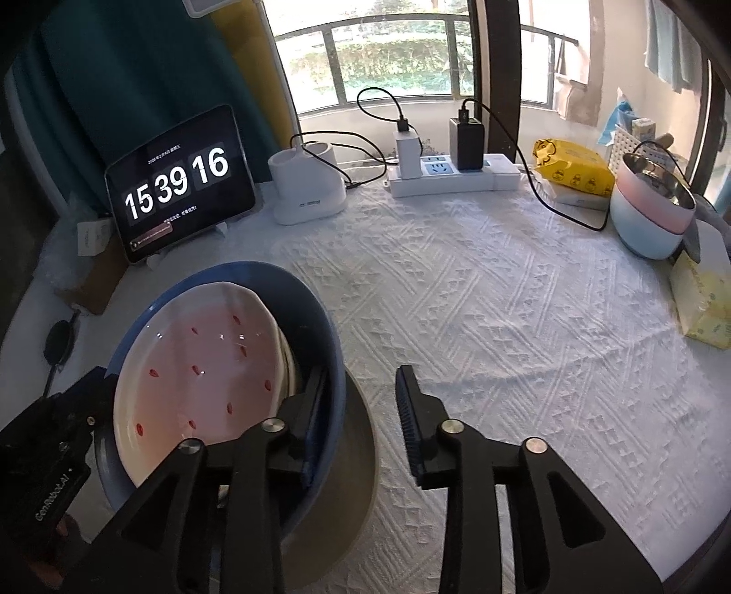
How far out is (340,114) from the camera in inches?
60.32

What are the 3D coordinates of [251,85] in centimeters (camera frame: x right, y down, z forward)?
(-15.0, -29.0, 27.9)

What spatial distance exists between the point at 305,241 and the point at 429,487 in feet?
0.971

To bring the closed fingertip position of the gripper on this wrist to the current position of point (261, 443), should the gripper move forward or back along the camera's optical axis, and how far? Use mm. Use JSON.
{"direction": "back", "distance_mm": 60}

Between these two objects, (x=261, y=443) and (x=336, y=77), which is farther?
(x=336, y=77)

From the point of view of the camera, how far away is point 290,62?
1.280m

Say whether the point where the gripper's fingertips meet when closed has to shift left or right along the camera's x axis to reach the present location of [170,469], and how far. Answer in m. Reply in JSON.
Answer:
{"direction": "left", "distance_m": 0.054}

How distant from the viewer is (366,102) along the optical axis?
61.77 inches

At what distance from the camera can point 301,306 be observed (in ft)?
0.426

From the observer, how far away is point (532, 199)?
31.2 cm

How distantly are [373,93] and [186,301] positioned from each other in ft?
6.474

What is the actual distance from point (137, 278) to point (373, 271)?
0.371 metres

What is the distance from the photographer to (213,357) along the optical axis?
6.13 inches

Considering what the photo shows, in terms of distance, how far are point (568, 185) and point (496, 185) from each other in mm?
106

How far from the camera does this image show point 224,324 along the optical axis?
149mm

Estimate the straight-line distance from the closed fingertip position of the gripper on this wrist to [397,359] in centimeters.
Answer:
9.0

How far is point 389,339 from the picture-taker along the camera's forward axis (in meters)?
0.227

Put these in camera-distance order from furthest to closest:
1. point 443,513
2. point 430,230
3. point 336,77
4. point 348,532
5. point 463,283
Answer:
point 336,77
point 430,230
point 463,283
point 443,513
point 348,532

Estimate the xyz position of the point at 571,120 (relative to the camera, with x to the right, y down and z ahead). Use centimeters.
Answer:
(151.1, -127.8, 127.9)

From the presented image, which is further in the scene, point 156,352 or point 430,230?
point 430,230

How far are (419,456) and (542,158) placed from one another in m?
0.391

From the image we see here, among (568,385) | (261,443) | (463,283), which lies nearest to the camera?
(261,443)

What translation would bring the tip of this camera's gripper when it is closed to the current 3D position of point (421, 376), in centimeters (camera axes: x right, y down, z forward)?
(4.3, 2.2, 7.2)

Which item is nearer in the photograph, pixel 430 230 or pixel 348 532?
pixel 348 532

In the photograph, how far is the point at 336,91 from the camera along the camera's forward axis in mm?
1457

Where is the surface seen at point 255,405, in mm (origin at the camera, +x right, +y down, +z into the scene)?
(-63, 63, 149)

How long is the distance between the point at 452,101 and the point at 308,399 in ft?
6.653
